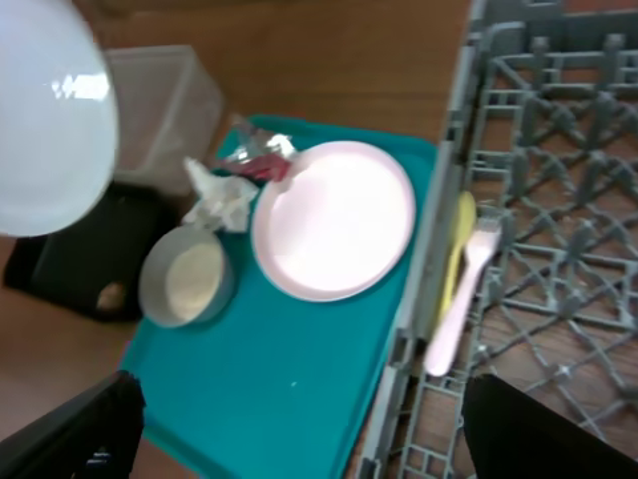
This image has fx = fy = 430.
estimated depth of the surface at (298,153)	51.5 cm
estimated depth of the surface at (423,266)	34.0 cm
estimated depth of the surface at (137,193)	61.1 cm
